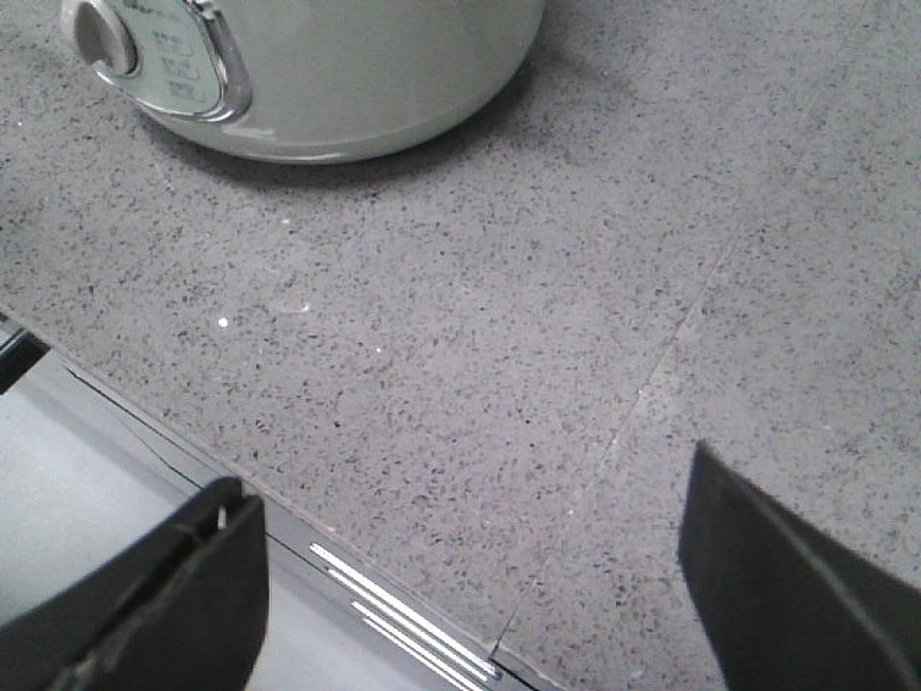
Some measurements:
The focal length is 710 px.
**Tell me the sideways offset of the knob relative to the end effector. I need it in cm. Round it.**
Left 16 cm.

**What up/down adjustment of the end effector, in its own frame, centers it on the knob (cm)? Round it.**
Up 9 cm.

**Is the gripper going to be short of the knob even after moving 47 cm in the direction it points? Answer yes or no.**
No.

